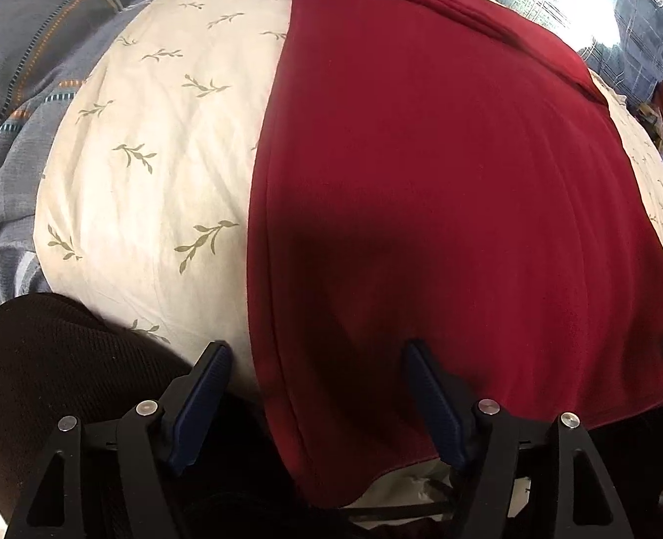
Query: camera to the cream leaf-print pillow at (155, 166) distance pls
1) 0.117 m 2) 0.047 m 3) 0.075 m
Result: 1
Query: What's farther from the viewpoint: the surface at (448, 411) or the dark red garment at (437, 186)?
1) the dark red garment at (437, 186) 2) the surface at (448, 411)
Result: 1
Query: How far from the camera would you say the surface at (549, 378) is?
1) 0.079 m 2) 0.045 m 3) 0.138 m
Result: 3
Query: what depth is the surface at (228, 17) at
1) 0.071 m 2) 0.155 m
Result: 2
